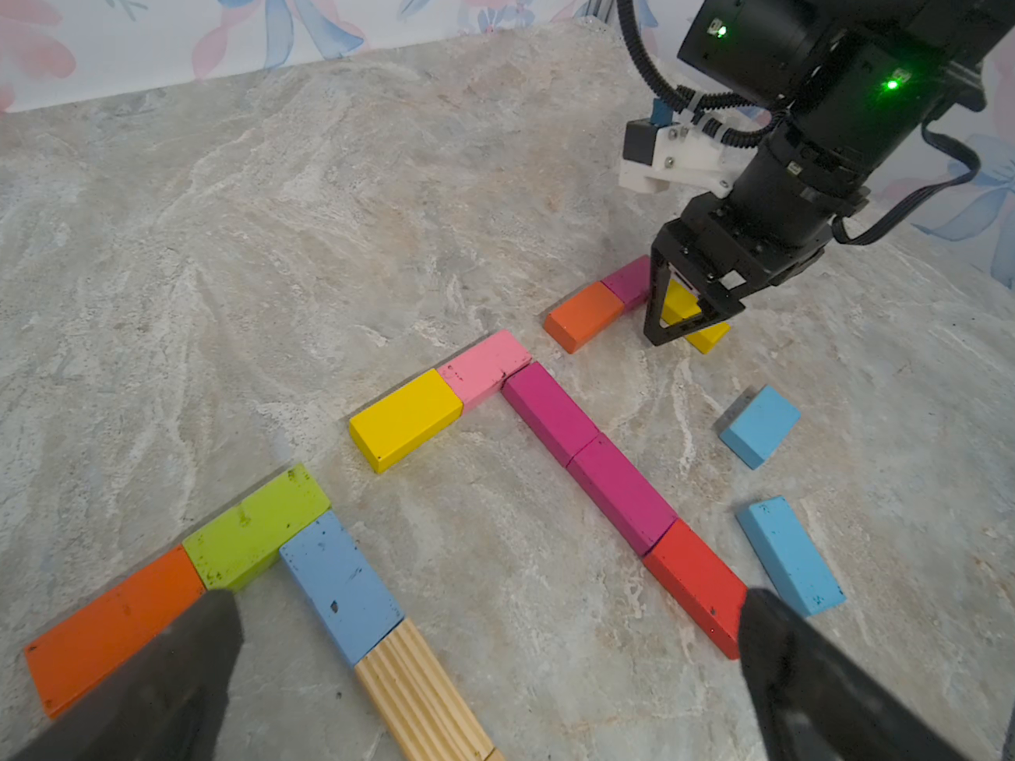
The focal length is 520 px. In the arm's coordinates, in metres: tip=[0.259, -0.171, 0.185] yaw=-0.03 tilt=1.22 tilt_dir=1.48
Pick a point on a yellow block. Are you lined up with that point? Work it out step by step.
Yellow block: at (421, 409)
Spot straight below the gripper: (419, 728)
Offset right in the picture ≈ -0.013 m
Offset up in the picture ≈ 0.140 m
Picture right, in the arm's axes = (cos(yaw), sin(yaw)) = (cos(-0.03), sin(-0.03)) = (1.000, -0.030)
Picture up, in the arm's axes = (-sin(yaw), cos(yaw)) = (0.030, 1.000)
Move = offset right × picture right + offset up × picture up = -0.013 × (1.000, -0.030) + 0.140 × (0.030, 1.000) = (-0.009, 0.140) m
Goal = tip + move = (0.259, -0.171) + (-0.009, 0.140) = (0.250, -0.031) m
Length of the move = √((-0.009)² + 0.140²) = 0.140 m
Lined up (within 0.02 m)? 0.140 ≥ 0.02, so no
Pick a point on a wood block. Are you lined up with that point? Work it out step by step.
Wood block: at (436, 730)
Spot straight below the gripper: (419, 728)
Offset right in the picture ≈ 0.007 m
Offset up in the picture ≈ -0.001 m
Picture right, in the arm's axes = (cos(yaw), sin(yaw)) = (cos(-0.03), sin(-0.03)) = (1.000, -0.030)
Picture up, in the arm's axes = (-sin(yaw), cos(yaw)) = (0.030, 1.000)
Move = offset right × picture right + offset up × picture up = 0.007 × (1.000, -0.030) + (-0.001) × (0.030, 1.000) = (0.007, -0.001) m
Goal = tip + move = (0.259, -0.171) + (0.007, -0.001) = (0.266, -0.172) m
Length of the move = √(0.007² + (-0.001)²) = 0.007 m
Lined up (within 0.02 m)? 0.007 < 0.02, so yes
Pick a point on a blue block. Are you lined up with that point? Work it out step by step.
Blue block: at (800, 574)
Spot straight below the gripper: (419, 728)
Offset right in the picture ≈ 0.205 m
Offset up in the picture ≈ 0.069 m
Picture right, in the arm's axes = (cos(yaw), sin(yaw)) = (cos(-0.03), sin(-0.03)) = (1.000, -0.030)
Picture up, in the arm's axes = (-sin(yaw), cos(yaw)) = (0.030, 1.000)
Move = offset right × picture right + offset up × picture up = 0.205 × (1.000, -0.030) + 0.069 × (0.030, 1.000) = (0.207, 0.063) m
Goal = tip + move = (0.259, -0.171) + (0.207, 0.063) = (0.466, -0.108) m
Length of the move = √(0.207² + 0.063²) = 0.216 m
Lined up (within 0.02 m)? 0.216 ≥ 0.02, so no
